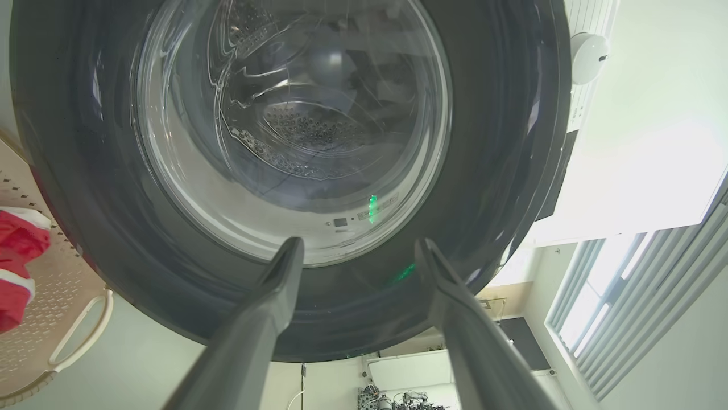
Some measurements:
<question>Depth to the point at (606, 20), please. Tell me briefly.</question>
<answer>Depth: 282 millimetres.</answer>
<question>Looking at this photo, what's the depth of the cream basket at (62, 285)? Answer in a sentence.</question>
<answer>It's roughly 327 millimetres from the lens.</answer>
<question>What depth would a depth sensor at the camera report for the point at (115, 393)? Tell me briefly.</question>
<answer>About 469 millimetres.</answer>
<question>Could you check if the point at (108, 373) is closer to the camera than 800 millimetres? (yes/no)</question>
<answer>yes</answer>
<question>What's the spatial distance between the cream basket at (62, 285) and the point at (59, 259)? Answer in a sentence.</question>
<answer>The distance is about 33 millimetres.</answer>
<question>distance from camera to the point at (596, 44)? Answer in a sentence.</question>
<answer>I'd say 281 millimetres.</answer>
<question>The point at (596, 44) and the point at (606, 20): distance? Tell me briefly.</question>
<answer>~32 millimetres</answer>
